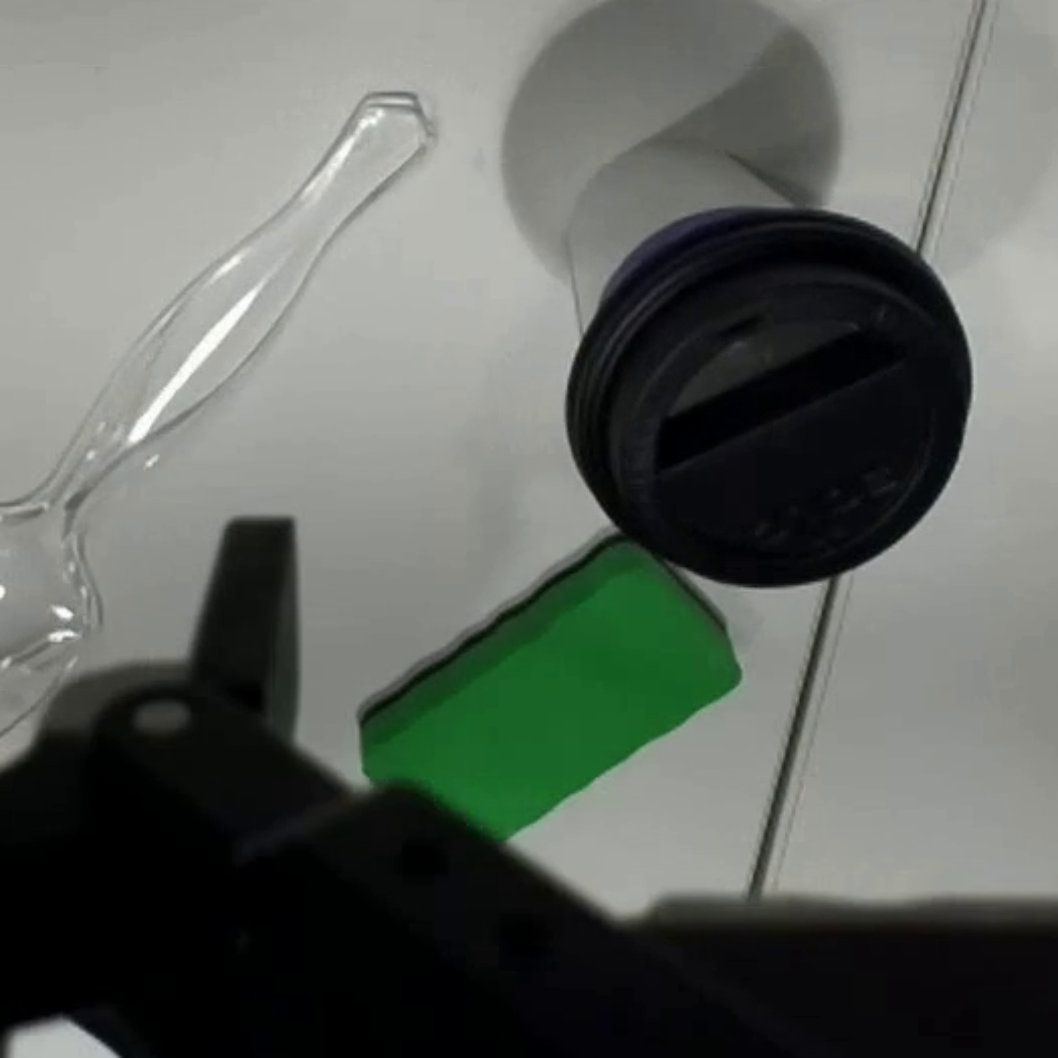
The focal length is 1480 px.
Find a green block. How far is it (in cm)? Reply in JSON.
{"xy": [554, 689], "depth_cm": 41.9}
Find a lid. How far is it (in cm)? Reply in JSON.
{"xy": [776, 418], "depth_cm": 27.7}
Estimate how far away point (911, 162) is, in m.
0.37
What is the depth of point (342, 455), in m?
0.40
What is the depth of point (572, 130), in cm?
36.2
